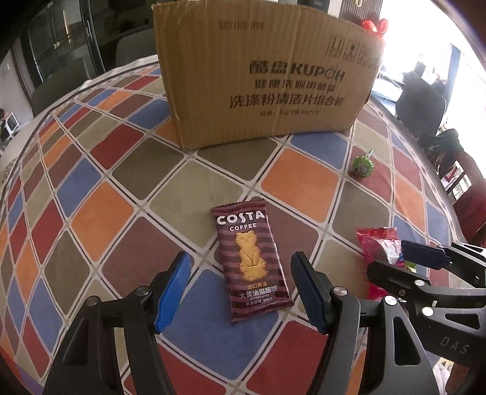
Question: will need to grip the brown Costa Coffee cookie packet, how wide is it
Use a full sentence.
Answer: The physical width of the brown Costa Coffee cookie packet comes out to 41 millimetres.

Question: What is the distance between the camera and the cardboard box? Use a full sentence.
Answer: The cardboard box has a depth from the camera of 118 millimetres.

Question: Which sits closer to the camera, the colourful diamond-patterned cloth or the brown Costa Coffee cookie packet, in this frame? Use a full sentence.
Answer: Out of the colourful diamond-patterned cloth and the brown Costa Coffee cookie packet, closest to the camera is the brown Costa Coffee cookie packet.

